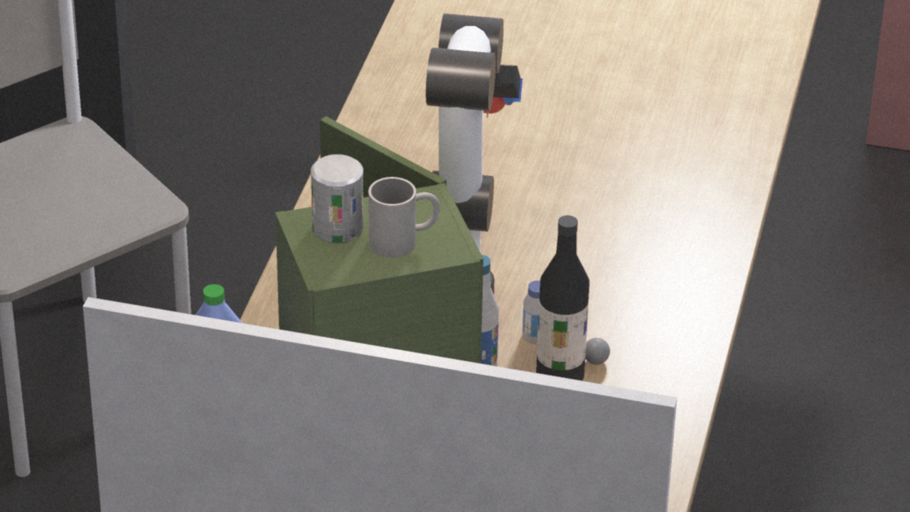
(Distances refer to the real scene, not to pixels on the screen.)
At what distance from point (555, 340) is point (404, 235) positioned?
42.6 centimetres

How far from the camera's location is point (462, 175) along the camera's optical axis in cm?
426.4

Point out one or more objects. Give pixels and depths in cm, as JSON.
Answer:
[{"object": "bottle", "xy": [563, 308], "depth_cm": 418.5}, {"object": "mug", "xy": [396, 216], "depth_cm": 387.3}]

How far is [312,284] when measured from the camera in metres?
3.867

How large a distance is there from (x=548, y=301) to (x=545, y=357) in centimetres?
11.2

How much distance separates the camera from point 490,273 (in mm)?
4455

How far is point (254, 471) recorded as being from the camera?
374.4cm

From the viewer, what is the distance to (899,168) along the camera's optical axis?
20.185ft

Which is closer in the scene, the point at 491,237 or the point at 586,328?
the point at 586,328

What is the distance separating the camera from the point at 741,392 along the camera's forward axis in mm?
5542

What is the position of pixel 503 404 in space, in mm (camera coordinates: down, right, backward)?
(193, 63, -3561)

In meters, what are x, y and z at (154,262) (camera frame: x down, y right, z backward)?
(0.014, -0.638, -5.843)

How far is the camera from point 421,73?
4.964 meters

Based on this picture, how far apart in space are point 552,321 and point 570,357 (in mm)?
75

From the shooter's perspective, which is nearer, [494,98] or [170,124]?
[494,98]

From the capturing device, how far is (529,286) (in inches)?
170.20

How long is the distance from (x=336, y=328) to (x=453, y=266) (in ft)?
0.620

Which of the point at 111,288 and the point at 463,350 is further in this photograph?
the point at 111,288
